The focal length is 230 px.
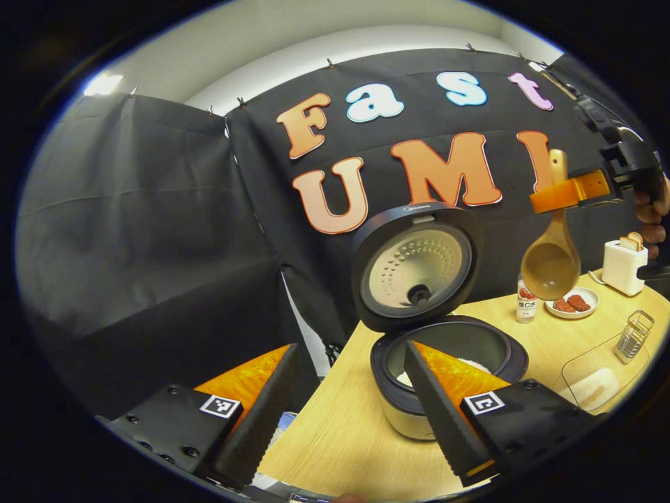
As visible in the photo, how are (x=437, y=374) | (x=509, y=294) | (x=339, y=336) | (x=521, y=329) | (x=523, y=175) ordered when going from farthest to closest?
1. (x=339, y=336)
2. (x=509, y=294)
3. (x=523, y=175)
4. (x=521, y=329)
5. (x=437, y=374)

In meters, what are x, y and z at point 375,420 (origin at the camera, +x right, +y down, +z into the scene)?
(0.070, 0.360, 0.299)

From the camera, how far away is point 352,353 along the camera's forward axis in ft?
1.954

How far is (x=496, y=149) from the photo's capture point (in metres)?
0.546

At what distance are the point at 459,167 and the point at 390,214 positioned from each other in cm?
55.5

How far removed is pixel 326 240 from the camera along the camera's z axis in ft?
3.128

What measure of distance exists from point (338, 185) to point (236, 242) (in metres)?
0.496

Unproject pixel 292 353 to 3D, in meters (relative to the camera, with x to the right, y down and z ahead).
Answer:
(-0.028, 0.074, 0.129)

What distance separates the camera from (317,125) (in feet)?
2.635

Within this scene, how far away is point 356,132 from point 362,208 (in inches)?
13.69

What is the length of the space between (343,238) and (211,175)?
67.0 centimetres

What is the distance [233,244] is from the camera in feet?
2.812

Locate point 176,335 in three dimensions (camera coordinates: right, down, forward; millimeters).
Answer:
(-495, 291, 519)

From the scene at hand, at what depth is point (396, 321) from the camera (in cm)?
38.8

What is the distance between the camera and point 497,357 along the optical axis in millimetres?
231

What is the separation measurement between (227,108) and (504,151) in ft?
4.674

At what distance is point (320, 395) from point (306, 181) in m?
0.852

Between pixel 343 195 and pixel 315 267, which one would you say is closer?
pixel 343 195

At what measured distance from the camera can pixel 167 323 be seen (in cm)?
50.4

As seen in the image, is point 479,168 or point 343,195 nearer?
point 479,168

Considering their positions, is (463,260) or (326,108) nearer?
(463,260)

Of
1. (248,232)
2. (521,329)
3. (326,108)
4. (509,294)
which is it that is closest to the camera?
(521,329)

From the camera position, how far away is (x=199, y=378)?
0.532 meters
